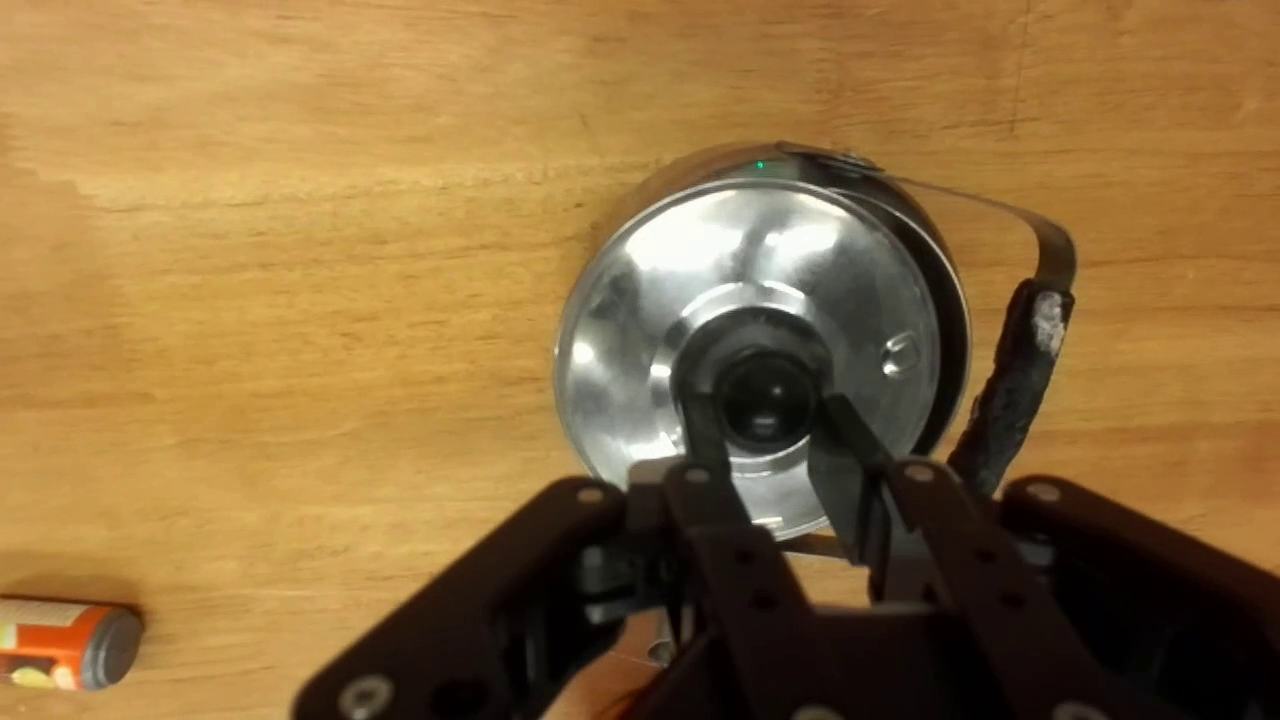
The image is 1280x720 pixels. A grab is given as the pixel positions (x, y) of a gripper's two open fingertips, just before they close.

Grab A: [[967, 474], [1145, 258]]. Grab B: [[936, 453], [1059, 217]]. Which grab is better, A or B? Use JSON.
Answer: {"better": "B", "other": "slips"}

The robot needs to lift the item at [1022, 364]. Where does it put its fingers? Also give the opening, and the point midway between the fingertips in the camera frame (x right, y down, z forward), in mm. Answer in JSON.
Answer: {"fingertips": [[901, 442], [1059, 207]], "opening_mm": 87, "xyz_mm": [106, -10, 234]}

